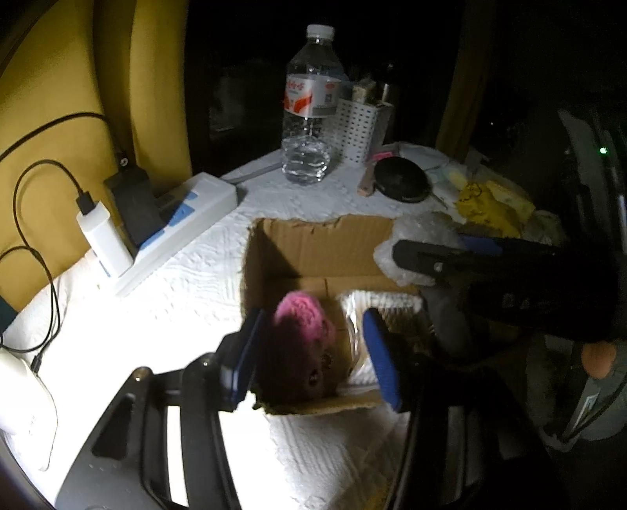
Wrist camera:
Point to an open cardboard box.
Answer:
[314, 251]
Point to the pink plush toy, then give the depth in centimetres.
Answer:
[302, 314], 15.0 cm
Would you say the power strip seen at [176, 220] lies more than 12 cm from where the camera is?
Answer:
Yes.
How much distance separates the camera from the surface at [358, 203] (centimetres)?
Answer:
31.8
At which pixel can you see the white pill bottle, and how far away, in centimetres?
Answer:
Not in frame.
